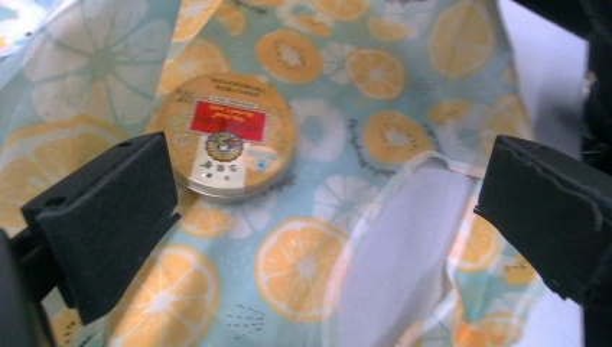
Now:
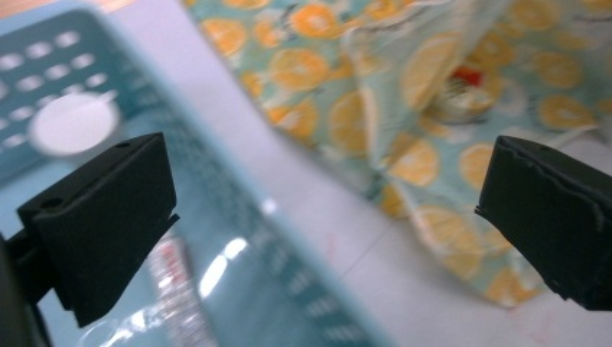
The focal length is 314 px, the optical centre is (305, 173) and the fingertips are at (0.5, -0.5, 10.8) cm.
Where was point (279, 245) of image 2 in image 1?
out of view
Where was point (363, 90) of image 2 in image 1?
out of view
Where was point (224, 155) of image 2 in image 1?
out of view
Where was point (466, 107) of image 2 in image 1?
[242, 185]
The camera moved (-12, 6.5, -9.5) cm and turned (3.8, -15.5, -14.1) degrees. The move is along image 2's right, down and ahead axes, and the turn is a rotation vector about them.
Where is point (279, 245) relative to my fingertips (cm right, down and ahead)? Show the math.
Same point in image 1: out of view, so can't triangulate
Depth by eye ≈ 14.3 cm
Right of the camera = (x - centre x) · depth / focal length = (279 - 305) · 14.3 / 314 = -1.2 cm
Down from the camera = (y - centre y) · depth / focal length = (245 - 173) · 14.3 / 314 = 3.3 cm
From the fingertips = (right, down, depth) - fingertips = (-1.2, 3.3, 14.3) - (0.5, -0.5, 10.8) = (-1.7, 3.8, 3.5) cm
Would the fingertips close on that exact spot? no
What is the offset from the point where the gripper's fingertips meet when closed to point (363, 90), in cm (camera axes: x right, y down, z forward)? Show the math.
Same point in image 1: out of view, so can't triangulate
Depth by eye ≈ 20.3 cm
Right of the camera = (x - centre x) · depth / focal length = (363 - 305) · 20.3 / 314 = 3.7 cm
Down from the camera = (y - centre y) · depth / focal length = (90 - 173) · 20.3 / 314 = -5.4 cm
From the fingertips = (right, down, depth) - fingertips = (3.7, -5.4, 20.3) - (0.5, -0.5, 10.8) = (3.2, -4.9, 9.5) cm
Would the fingertips close on that exact spot? no
